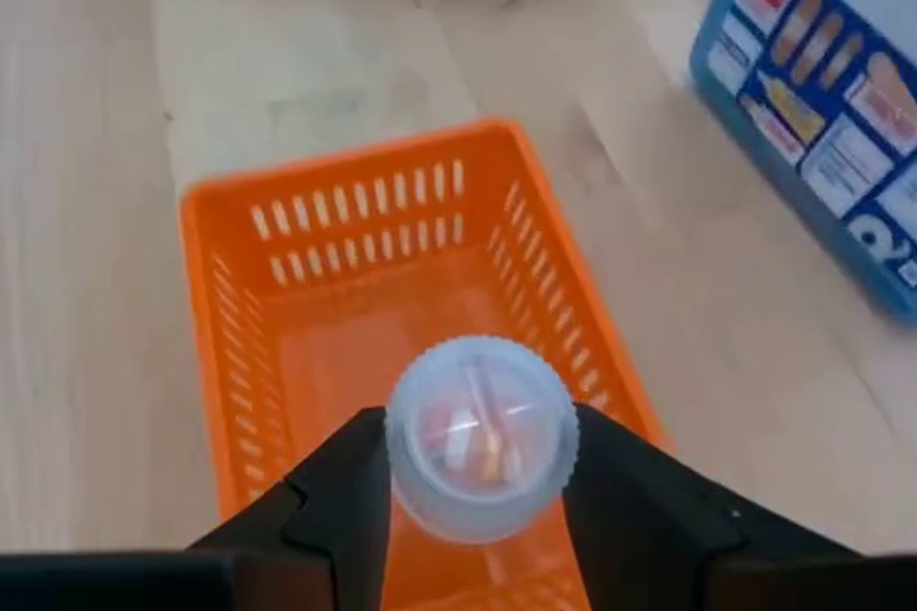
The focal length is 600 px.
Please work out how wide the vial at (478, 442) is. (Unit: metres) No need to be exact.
0.03 m

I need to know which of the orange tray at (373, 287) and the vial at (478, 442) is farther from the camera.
the orange tray

